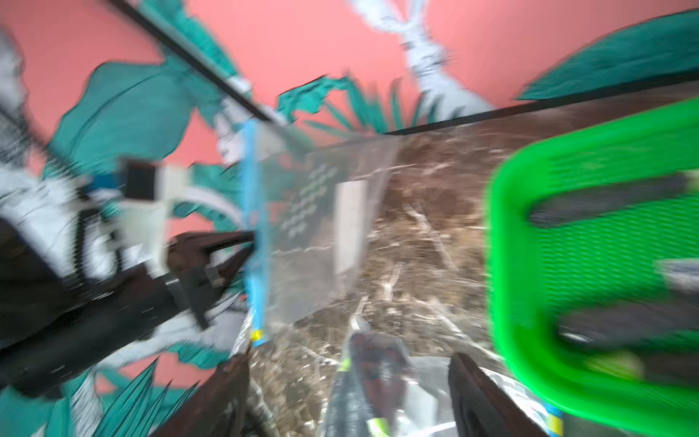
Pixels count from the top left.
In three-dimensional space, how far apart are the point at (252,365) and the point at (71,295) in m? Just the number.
0.564
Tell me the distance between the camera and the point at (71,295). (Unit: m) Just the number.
0.187
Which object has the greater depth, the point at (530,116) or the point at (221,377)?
point at (530,116)
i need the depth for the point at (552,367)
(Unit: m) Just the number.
0.256
